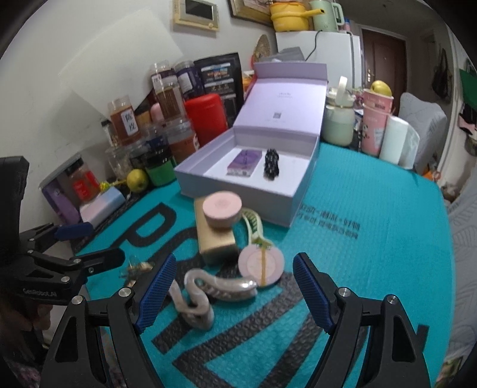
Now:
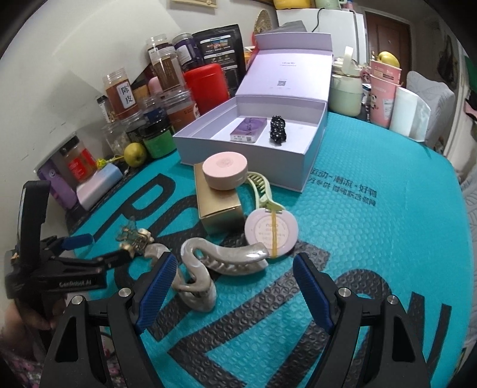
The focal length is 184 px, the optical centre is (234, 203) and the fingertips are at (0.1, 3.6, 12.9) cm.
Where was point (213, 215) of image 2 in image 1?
[211, 250]
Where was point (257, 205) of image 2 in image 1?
[249, 240]
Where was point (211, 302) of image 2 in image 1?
[209, 322]
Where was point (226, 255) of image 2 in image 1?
[222, 285]
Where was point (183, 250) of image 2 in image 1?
[186, 280]
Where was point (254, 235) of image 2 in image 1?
[246, 268]
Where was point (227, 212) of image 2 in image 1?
[223, 248]
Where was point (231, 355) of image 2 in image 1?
[225, 365]
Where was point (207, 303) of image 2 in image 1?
[206, 323]
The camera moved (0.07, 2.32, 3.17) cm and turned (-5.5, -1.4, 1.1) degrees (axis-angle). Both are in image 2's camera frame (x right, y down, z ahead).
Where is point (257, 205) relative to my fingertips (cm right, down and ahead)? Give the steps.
In image 1: (249, 240)
Lens distortion: small
Corrected for the turn = (249, 240) rotated by (5.5, 1.4, -1.1) degrees = (254, 222)
Disparity in y = 222 - 205 = 17 px
Pixels from centre = 222 - 203 = 19 px
Depth = (focal length · move down - pixels from centre · move ahead) / disparity = (184 · 2.32 - 19 · 3.17) / 17 = (426.88 - 60.23) / 17 = 366.65 / 17 = 21.6 cm
Right of the camera = (x - centre x) · depth / focal length = (257 - 234) · 21.6 / 184 = 2.7 cm
Down from the camera = (y - centre y) · depth / focal length = (205 - 203) · 21.6 / 184 = 0.2 cm
From the fingertips = (right, down, depth) - fingertips = (2.7, 0.2, 21.6) - (0.1, 3.6, 12.9) = (2.6, -3.4, 8.7) cm
Would closing now pinch that exact spot? no
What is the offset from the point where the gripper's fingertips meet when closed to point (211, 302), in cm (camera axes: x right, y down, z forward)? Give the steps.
In image 1: (209, 322)
Lens distortion: too large to triangulate
Depth by eye ≈ 14.3 cm
Right of the camera ≈ -2.0 cm
Down from the camera ≈ 8.6 cm
From the fingertips = (right, down, depth) - fingertips = (-2.0, 8.6, 14.3) - (0.1, 3.6, 12.9) = (-2.1, 5.0, 1.4) cm
Would closing now pinch that exact spot? no
